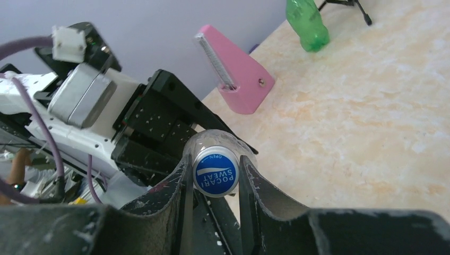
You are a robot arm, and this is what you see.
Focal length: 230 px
- Swiping the green bottle at x=303, y=18 away from the gripper: left or right, from the camera's view?
- right
- Which way, left or right, would the blue cap at x=216, y=167 travel in the picture if someone kicked it straight at the green bottle at x=303, y=18?
- right
